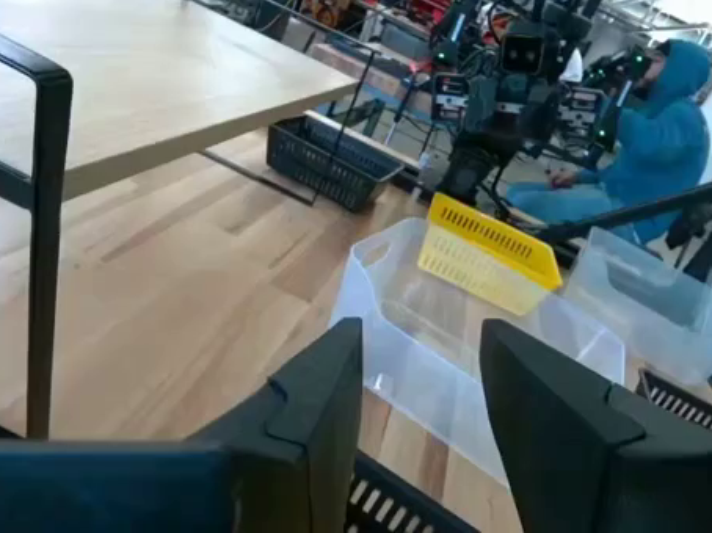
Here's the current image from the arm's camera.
Query: What distance is the yellow basket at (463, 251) from the camera at, in centimetres? Digits only.
Result: 52.6
Query: left/right distance from the fingertips to the yellow basket
Measure in centimetres. Digits only. Count right as positive.
Result: 7.0
